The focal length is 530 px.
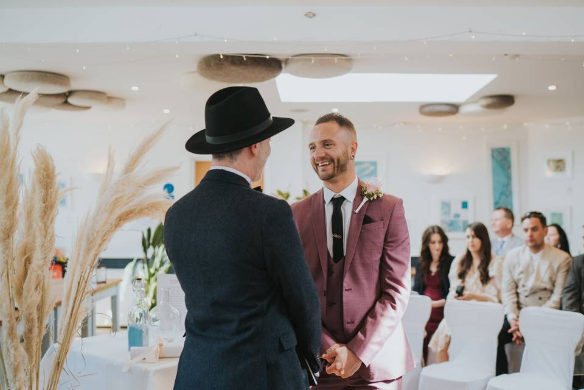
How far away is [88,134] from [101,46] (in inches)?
183

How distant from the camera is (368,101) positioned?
721cm

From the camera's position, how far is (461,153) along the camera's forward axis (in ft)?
29.9

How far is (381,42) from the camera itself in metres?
4.43

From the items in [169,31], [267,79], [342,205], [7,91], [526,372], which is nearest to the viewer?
[342,205]

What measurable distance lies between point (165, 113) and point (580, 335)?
642cm

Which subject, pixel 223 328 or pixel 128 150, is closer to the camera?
pixel 223 328

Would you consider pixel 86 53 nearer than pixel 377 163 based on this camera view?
Yes

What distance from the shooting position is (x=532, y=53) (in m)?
4.75

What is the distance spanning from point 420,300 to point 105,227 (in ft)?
10.1

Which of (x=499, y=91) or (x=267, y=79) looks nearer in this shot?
(x=267, y=79)

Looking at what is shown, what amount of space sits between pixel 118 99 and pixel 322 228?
582cm

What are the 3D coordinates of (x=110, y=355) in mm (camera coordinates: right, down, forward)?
(-824, 728, 2406)

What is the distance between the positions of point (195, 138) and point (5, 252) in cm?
64

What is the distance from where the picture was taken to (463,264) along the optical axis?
4.84 m

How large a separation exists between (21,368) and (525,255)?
426cm

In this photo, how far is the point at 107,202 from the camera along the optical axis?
1392 mm

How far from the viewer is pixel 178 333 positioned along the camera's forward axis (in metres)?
2.54

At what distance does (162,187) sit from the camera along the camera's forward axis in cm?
883

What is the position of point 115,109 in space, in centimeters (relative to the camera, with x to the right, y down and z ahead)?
(-240, -116, 720)

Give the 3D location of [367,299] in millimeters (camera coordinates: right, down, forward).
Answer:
(272, 375, 1903)

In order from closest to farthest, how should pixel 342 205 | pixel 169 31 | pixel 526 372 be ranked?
pixel 342 205
pixel 526 372
pixel 169 31

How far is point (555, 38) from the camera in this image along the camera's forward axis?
445 centimetres
